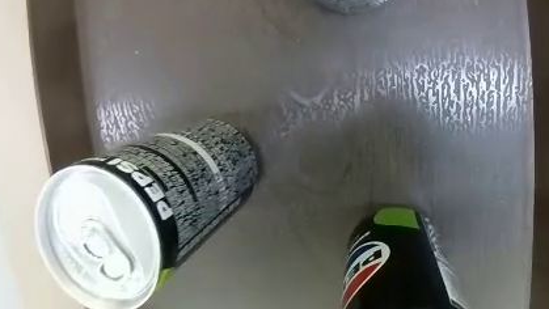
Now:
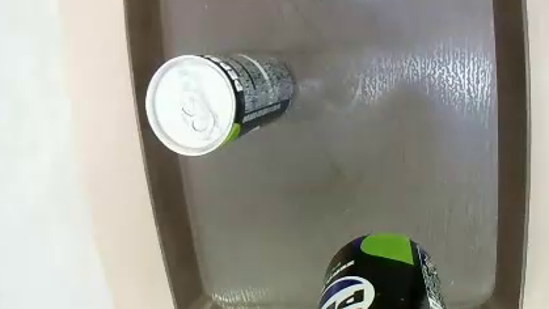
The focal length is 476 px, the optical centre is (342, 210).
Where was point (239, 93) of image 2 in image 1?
[166, 223]
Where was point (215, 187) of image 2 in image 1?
[166, 288]
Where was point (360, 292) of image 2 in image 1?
moved
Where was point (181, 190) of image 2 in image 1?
hidden
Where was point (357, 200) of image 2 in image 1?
hidden
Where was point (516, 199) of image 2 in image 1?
out of view
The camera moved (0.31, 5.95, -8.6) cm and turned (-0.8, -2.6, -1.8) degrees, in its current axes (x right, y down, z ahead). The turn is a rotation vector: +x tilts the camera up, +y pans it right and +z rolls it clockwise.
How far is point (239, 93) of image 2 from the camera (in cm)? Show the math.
Match in image 1: (166, 223)
Lens distortion: too large to triangulate
Depth by eye: about 23.0 cm
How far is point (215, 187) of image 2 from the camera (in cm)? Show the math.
Match in image 1: (166, 288)
Lens distortion: too large to triangulate
Depth by eye: about 37.3 cm
